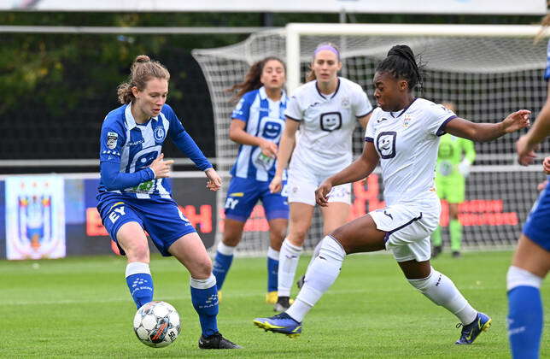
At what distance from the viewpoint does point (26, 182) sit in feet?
99.8

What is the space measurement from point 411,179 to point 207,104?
1384 inches

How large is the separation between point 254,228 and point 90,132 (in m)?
14.4

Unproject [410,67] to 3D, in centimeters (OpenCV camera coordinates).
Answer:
(83, -69, 1242)

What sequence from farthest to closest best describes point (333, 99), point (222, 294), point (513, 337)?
point (222, 294)
point (333, 99)
point (513, 337)

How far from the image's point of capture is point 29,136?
153 ft

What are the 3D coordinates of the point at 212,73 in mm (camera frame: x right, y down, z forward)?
(-1085, -1839, 34906)

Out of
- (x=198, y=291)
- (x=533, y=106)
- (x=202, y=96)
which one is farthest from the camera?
(x=202, y=96)

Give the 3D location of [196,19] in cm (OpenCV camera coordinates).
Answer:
(-200, -405, 5109)

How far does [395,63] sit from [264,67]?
23.2 ft

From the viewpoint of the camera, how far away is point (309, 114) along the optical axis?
696 inches

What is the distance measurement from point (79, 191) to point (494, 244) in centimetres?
787

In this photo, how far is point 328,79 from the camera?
57.1 feet

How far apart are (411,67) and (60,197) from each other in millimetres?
18614

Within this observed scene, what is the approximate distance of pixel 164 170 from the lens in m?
12.3

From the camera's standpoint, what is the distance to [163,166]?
12359 mm

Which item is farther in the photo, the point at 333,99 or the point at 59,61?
the point at 59,61

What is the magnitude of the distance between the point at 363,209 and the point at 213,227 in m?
2.80

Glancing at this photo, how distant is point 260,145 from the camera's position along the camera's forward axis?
18.9 m

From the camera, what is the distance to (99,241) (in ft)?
102

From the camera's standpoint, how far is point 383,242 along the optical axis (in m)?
12.2

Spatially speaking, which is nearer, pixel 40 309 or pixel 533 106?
pixel 40 309
